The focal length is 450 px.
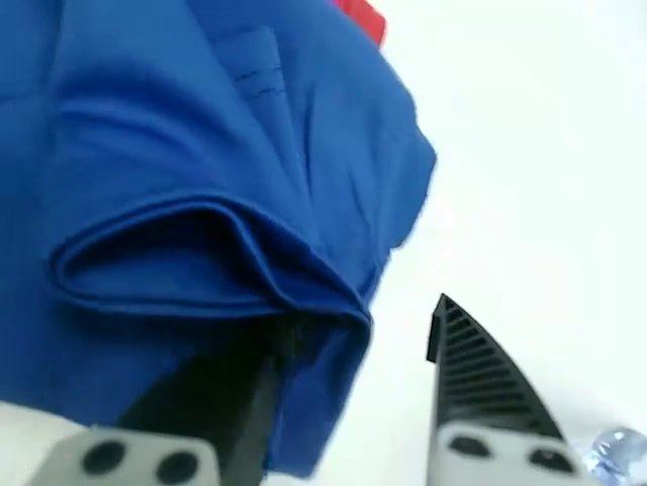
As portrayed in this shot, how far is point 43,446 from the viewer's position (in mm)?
184

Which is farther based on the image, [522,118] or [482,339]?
[522,118]

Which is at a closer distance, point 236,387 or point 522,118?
point 236,387

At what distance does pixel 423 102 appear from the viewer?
20.2cm

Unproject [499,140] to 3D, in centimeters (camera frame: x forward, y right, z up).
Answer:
(21.3, 7.7, 4.8)

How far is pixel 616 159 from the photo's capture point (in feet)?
0.755

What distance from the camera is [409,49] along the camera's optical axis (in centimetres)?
19.7

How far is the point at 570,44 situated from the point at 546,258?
0.336 ft

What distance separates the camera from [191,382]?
0.311 feet

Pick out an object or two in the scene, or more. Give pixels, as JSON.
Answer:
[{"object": "blue shirt", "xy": [202, 151]}]

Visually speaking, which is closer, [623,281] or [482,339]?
[482,339]

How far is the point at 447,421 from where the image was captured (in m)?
0.083

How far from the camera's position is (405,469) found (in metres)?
0.225

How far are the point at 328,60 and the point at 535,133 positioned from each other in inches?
5.20

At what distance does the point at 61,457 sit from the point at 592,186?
242 mm

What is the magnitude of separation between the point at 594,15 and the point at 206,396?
0.785 feet

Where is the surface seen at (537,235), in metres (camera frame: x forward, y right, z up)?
(0.225, 0.100, 0.004)

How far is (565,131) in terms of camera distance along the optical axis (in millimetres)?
221
